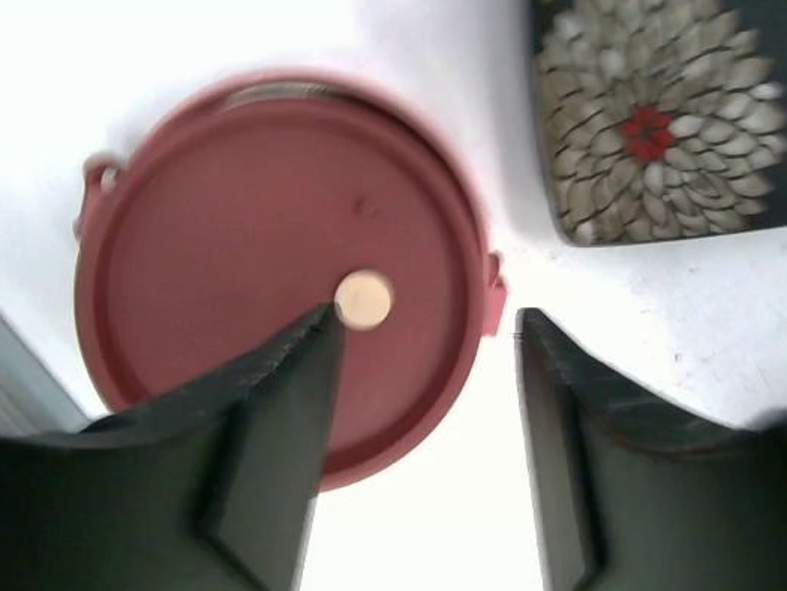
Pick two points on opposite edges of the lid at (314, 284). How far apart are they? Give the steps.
Actual size ≈ 14.8 cm
Endpoints: (98, 204), (476, 345)
Size in the image = √((476 − 98)² + (345 − 204)²) = 403 px
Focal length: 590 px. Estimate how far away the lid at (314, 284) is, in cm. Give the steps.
Depth = focal length × actual size / size in the image = 590 × 14.8 / 403 = 21.7 cm
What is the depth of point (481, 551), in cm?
32.2
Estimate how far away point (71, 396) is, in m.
0.29
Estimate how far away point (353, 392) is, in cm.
22.8
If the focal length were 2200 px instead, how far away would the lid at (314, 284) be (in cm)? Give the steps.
Depth = focal length × actual size / size in the image = 2200 × 14.8 / 403 = 80.8 cm
